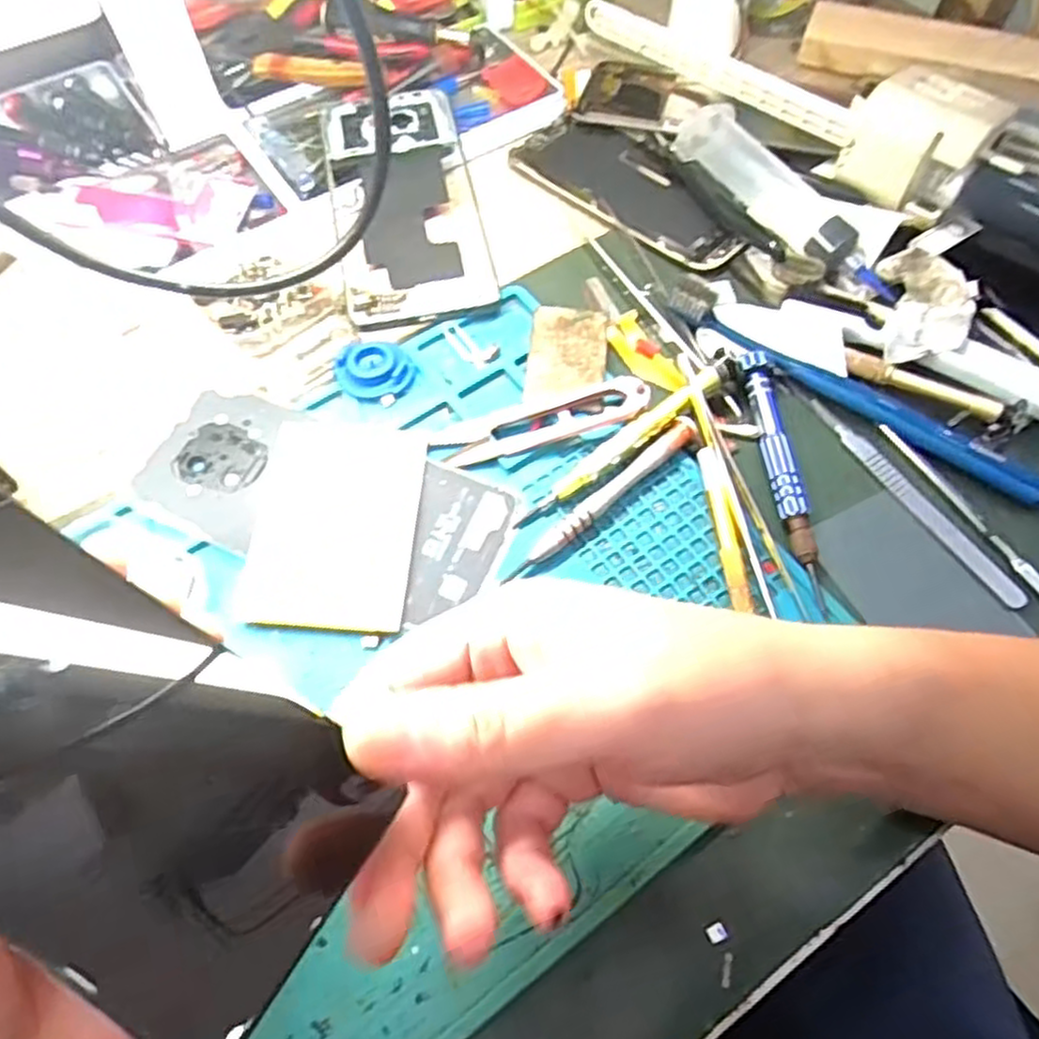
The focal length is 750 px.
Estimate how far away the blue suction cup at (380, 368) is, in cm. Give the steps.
Edges: (333, 372), (417, 372)
Real size parallel to the image plane ~ 3.9 cm
Size in the image = 417 - 333 = 84 px
Distance from the camera = focal length * real size / size in the image = 750 * 3.9 / 84 = 34.8 cm
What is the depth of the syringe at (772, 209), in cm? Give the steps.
Edges: (671, 152), (887, 289)
Real size parallel to the image plane ~ 13.3 cm
Size in the image = sqrt((887 - 671)**2 + (289 - 152)**2) = 256 px
Distance from the camera = focal length * real size / size in the image = 750 * 13.3 / 256 = 39.0 cm
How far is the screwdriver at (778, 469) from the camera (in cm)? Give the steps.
Edges: (749, 351), (824, 620)
Real size parallel to the image plane ~ 11.9 cm
Size in the image = sqrt((824 - 749)**2 + (620 - 351)**2) = 279 px
Distance from the camera = focal length * real size / size in the image = 750 * 11.9 / 279 = 32.0 cm
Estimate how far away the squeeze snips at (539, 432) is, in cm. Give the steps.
Edges: (427, 451), (649, 389)
Real size parallel to the image plane ~ 10.2 cm
Size in the image = sqrt((649 - 427)**2 + (451 - 389)**2) = 230 px
Distance from the camera = focal length * real size / size in the image = 750 * 10.2 / 230 = 33.3 cm
